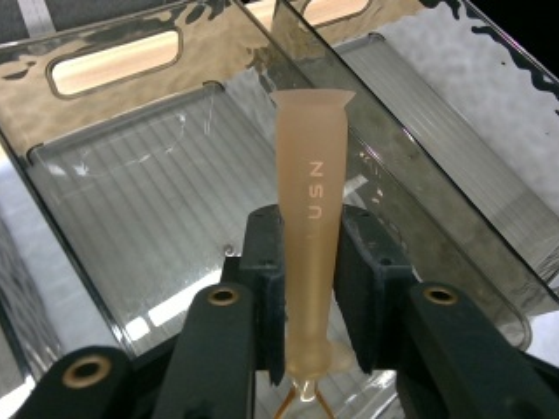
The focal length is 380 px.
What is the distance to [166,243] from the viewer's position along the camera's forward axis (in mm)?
234

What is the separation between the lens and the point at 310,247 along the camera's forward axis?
0.09m

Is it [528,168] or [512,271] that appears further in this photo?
[528,168]

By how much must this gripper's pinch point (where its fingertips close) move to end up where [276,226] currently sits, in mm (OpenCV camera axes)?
(-10, -4, -27)

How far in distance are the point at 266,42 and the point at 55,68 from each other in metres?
0.12

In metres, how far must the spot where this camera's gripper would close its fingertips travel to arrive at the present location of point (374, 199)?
0.12

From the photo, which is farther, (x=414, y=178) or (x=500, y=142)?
(x=500, y=142)

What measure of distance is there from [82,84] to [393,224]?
205 mm

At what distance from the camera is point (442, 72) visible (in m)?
0.35

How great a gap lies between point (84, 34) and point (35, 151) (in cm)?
8.7

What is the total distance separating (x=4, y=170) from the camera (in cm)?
23.2

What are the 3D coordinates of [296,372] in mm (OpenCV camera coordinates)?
(4, 39, 90)

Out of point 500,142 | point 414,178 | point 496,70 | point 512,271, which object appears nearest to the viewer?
point 512,271

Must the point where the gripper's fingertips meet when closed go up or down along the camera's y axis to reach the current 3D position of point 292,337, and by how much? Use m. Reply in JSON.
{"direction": "down", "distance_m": 0.023}

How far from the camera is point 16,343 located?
0.13 m

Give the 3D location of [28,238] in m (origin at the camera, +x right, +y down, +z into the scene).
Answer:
(-0.145, 0.017, 0.217)

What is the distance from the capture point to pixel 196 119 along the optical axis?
28.2 centimetres

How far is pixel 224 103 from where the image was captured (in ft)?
0.96

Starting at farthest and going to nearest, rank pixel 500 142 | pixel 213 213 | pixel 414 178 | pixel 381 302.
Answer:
pixel 500 142 > pixel 213 213 > pixel 414 178 > pixel 381 302

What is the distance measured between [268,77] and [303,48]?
3.0 centimetres

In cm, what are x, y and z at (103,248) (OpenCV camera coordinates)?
(-10.4, 2.3, 22.4)

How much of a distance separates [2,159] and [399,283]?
0.849 feet

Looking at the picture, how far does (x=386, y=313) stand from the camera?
0.07 metres

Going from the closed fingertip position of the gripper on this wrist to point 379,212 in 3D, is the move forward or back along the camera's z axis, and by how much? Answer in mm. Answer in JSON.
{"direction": "forward", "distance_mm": 108}

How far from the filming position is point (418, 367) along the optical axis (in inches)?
2.64

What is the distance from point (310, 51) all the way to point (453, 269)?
0.16 meters
